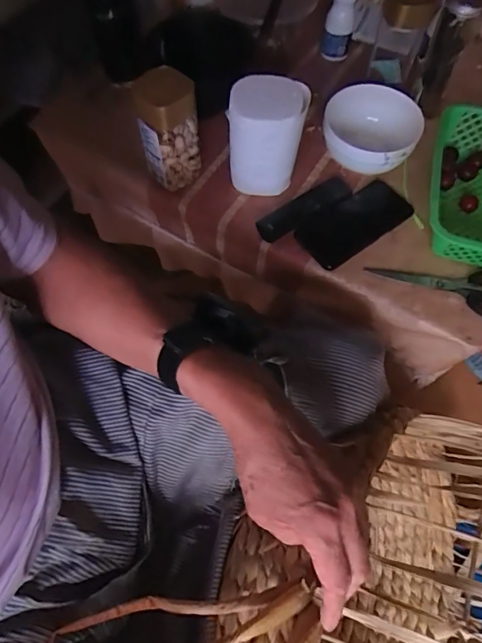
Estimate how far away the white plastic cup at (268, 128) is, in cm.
60.1
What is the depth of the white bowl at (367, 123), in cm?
64.6
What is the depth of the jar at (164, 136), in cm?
59.3
